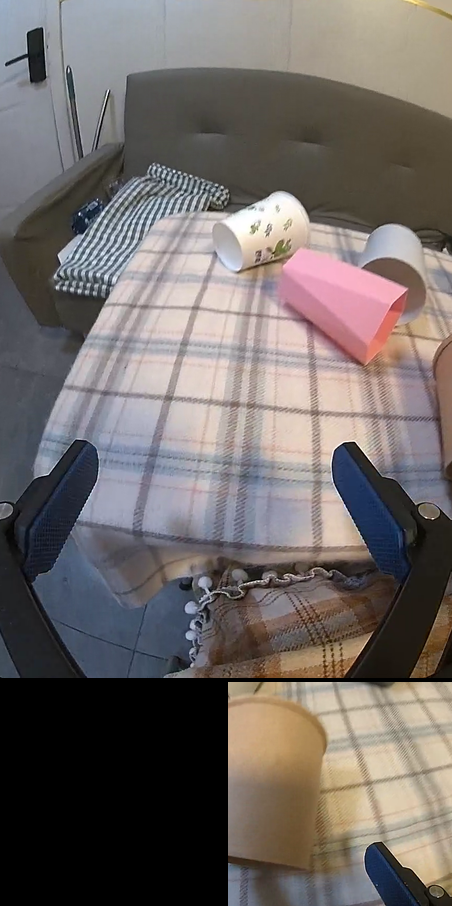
Camera distance of the plaid-covered table at <400, 768>? Report lengths in centimeters. Round it. Just the number. 19
Estimate how far the plaid-covered table at <400, 768> lies from the tan paper cup at <258, 780> in the physical scene. Report lengths in centimeters. Round it. Just the number. 13
distance from the spot at <229, 801> to the spot at <276, 836>? Report lengths in centimeters. Round it. Just the number. 3
How far back from the lens is the tan paper cup at <258, 780>? Report lengths in centimeters. Round it. Just the number. 10
Please tell me the depth of the spot at <418, 833> as seen from the camera. Report lengths in centimeters. Round it. Just the number. 17
Please estimate how far the spot at <234, 902> lies from the spot at <418, 833>. Report lengths in centimeters. Round it. Just the number. 14
how far apart the spot at <420, 767> and the spot at <395, 871>
Report lengths in centimeters. Round it. Just the number. 13
